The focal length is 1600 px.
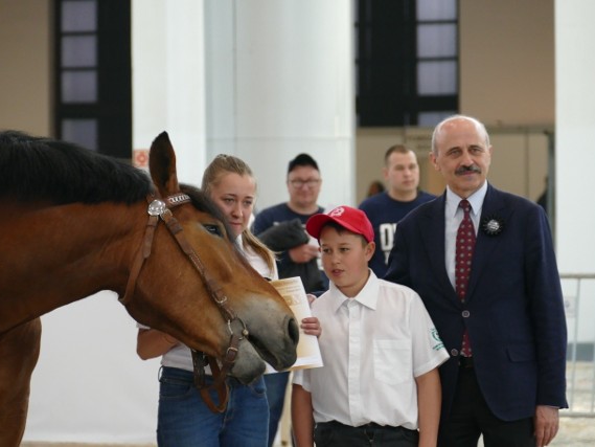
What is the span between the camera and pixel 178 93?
15919mm

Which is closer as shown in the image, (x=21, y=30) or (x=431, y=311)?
(x=431, y=311)

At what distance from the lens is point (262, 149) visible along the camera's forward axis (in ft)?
49.8

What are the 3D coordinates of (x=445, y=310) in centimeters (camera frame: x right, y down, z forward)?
(49, 28, 524)

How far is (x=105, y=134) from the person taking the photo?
94.4ft

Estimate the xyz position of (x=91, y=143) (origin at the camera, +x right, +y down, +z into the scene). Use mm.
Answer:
(-3744, -1444, 29074)

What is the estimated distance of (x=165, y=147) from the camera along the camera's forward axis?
166 inches

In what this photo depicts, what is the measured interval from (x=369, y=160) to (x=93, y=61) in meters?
5.30

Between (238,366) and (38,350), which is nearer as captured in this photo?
(238,366)

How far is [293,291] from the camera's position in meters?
4.94

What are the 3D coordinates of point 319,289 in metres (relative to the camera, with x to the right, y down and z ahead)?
(0.12, 0.35, 8.53)

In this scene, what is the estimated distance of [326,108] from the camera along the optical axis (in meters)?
15.2

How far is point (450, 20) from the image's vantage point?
95.0ft

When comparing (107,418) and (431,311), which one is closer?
(431,311)

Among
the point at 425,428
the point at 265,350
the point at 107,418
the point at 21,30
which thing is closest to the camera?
the point at 265,350

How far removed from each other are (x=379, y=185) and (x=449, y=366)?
15.7m

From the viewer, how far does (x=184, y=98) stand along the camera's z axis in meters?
15.9

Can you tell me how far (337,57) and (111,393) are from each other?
6518 millimetres

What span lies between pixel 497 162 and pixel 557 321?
76.5 ft

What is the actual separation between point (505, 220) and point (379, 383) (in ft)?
2.26

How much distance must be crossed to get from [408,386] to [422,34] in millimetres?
24191

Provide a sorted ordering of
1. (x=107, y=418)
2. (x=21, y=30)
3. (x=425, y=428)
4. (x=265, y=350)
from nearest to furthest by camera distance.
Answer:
(x=265, y=350) < (x=425, y=428) < (x=107, y=418) < (x=21, y=30)

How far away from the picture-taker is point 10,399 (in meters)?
4.97
